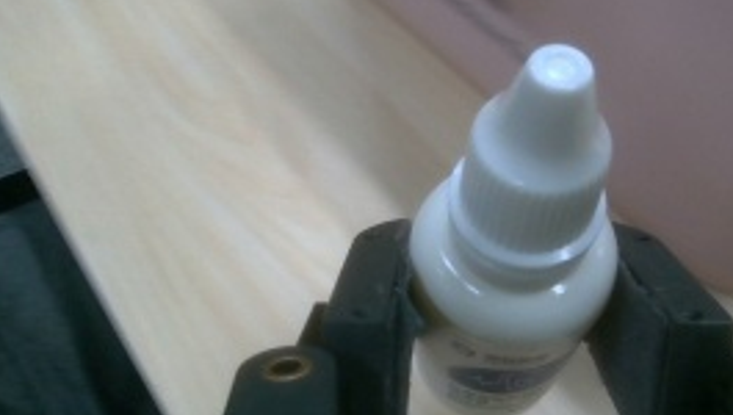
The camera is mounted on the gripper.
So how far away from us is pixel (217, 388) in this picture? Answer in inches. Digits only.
6.6

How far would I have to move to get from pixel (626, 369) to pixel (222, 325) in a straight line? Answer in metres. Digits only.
0.127

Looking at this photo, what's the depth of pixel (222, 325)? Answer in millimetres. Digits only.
177

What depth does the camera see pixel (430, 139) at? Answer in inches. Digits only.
8.1

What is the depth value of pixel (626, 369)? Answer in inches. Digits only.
3.0

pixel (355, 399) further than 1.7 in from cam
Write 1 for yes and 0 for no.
1

